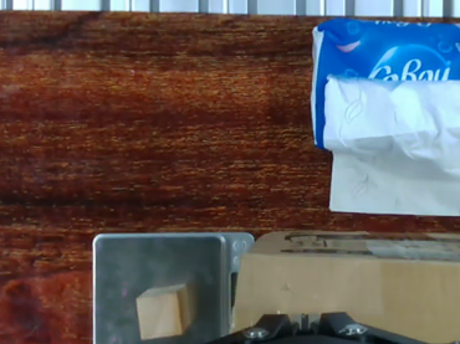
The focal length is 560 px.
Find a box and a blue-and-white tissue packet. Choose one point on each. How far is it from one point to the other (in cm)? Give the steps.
Box: at (441, 288), depth ≈ 31.6 cm
Blue-and-white tissue packet: at (413, 77), depth ≈ 41.3 cm
Offset in the image plane ≈ 13.6 cm
Depth offset = 41.3 - 31.6 = 9.7 cm
Total distance = sqrt(offset in the image plane^2 + depth offset^2) = sqrt(13.6^2 + 9.7^2) = 16.7 cm
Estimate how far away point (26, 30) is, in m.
0.466
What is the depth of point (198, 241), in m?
0.450
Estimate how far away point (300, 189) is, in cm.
46.6
